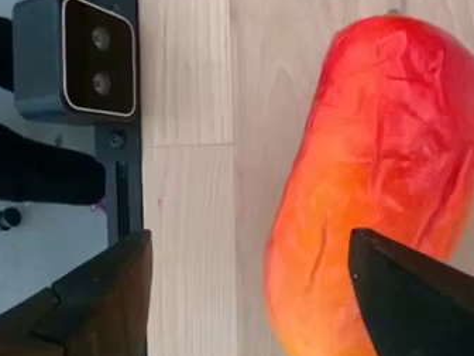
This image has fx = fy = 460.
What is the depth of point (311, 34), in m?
0.18
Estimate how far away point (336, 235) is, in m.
0.13
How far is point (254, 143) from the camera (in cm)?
18.9
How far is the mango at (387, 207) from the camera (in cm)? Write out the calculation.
Physical size: about 5.0 cm
Edge pixels: (290, 176), (462, 231)
Size in the image = sqrt((462 - 290)^2 + (231 - 176)^2) = 181 px
Distance = focal length * physical size / size in the image = 460 * 5.0 / 181 = 12.7 cm
